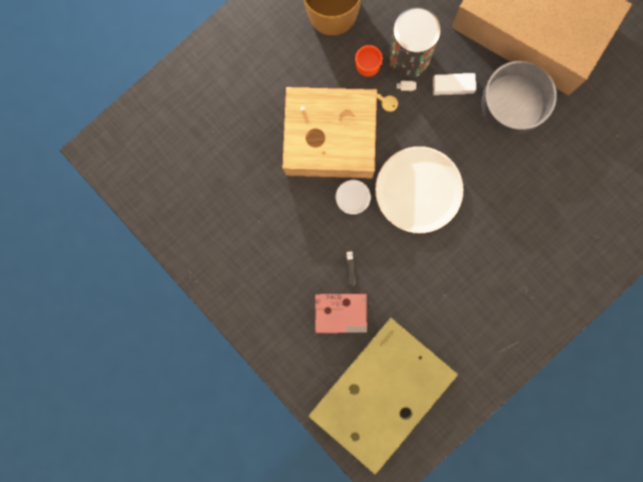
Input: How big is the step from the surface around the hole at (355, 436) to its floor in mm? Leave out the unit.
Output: 10
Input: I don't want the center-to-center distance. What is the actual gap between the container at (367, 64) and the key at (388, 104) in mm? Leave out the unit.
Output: 28
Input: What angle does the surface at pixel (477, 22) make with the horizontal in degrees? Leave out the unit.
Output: 89
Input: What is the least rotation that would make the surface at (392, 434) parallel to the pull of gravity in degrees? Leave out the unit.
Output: 90
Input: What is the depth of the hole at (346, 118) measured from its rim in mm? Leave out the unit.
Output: 3
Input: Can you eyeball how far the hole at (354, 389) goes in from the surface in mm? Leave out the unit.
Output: 11
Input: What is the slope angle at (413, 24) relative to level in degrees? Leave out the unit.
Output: 0
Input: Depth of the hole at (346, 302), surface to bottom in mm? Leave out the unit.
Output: 11
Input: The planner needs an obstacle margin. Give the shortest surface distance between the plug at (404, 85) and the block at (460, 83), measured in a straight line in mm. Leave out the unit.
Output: 28
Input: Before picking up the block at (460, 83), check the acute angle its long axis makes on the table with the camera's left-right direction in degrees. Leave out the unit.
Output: 2
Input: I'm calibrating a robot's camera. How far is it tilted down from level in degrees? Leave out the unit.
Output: 85
